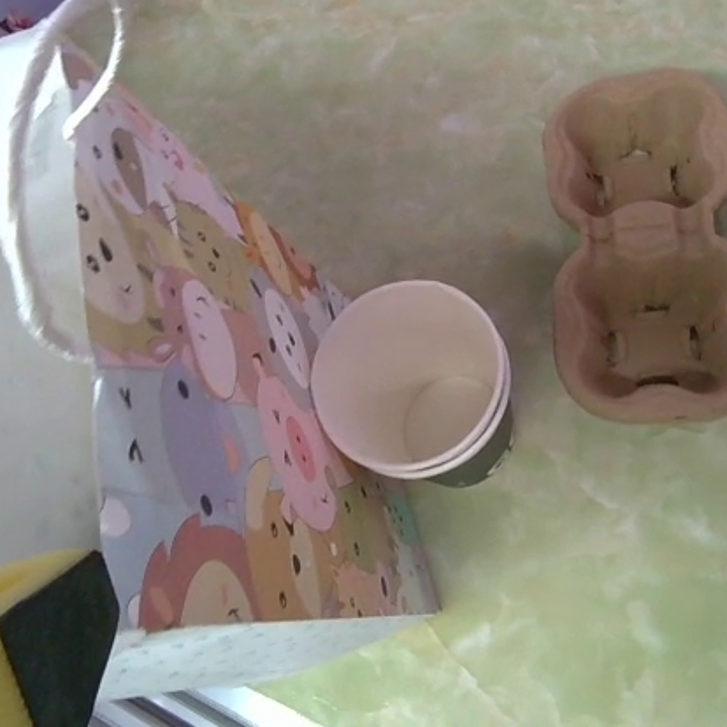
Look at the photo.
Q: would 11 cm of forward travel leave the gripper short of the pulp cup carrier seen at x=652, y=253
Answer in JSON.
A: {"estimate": true}
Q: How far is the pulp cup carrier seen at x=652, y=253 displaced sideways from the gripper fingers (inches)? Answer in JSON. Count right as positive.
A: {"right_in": 5}
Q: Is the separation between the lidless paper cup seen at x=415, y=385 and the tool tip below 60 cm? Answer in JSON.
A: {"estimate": true}
